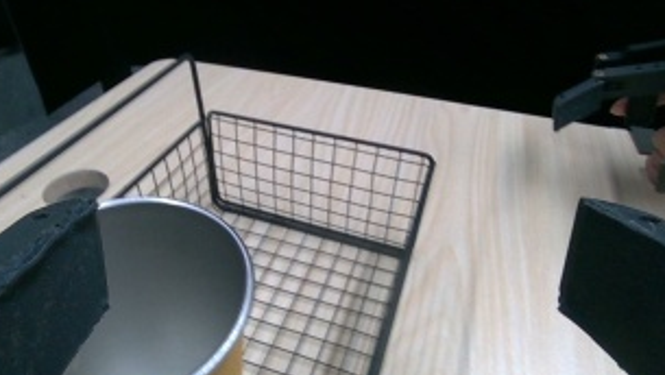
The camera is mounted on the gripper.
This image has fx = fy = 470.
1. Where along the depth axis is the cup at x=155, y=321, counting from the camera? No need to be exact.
195 millimeters
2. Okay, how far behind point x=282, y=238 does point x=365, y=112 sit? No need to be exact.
147 millimeters
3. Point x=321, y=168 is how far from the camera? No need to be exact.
393 millimeters
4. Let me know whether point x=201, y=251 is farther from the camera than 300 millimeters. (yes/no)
no
